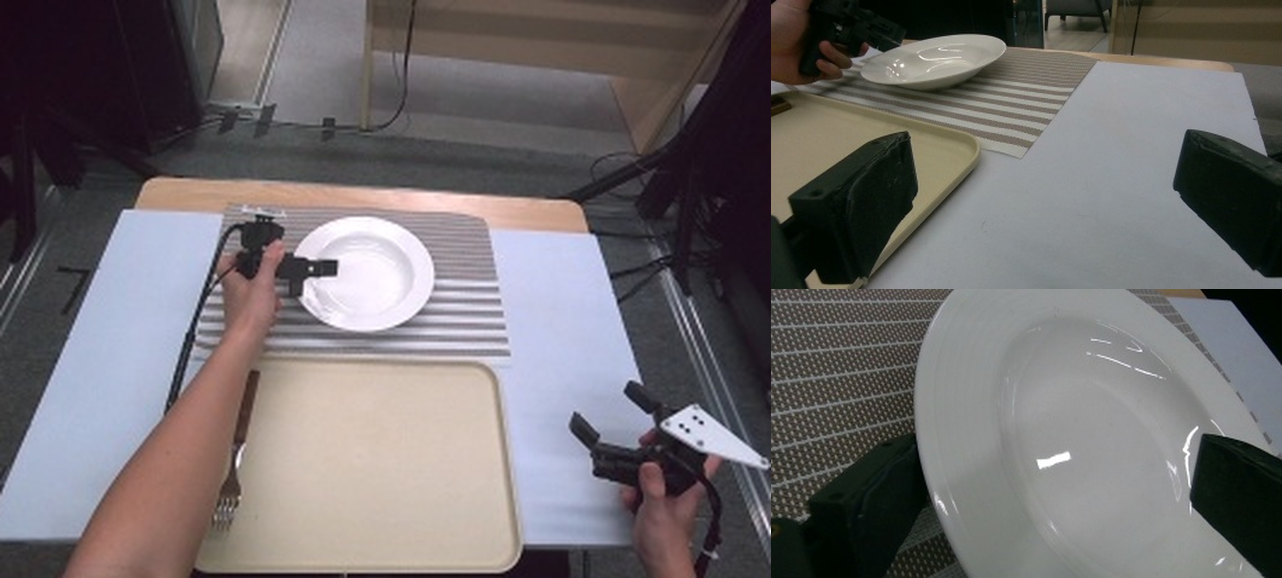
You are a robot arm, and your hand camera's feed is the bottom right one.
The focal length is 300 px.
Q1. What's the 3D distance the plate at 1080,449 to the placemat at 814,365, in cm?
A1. ~12cm

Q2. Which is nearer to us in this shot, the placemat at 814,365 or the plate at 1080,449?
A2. the placemat

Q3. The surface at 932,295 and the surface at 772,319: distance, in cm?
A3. ~7cm

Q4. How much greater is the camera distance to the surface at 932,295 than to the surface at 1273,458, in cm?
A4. ~9cm

